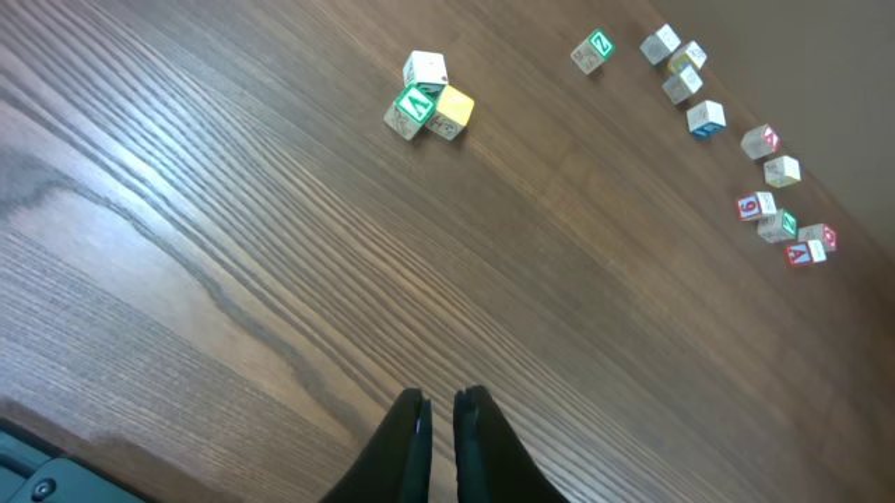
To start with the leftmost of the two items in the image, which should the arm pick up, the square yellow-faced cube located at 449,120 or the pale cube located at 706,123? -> The square yellow-faced cube
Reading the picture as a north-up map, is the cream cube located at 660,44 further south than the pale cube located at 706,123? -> No
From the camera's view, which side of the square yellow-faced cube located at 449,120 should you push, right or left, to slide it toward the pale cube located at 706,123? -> Left
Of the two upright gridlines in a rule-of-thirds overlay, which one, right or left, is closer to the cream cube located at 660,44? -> Right
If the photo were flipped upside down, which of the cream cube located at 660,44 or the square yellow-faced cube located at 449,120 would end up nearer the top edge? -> The square yellow-faced cube
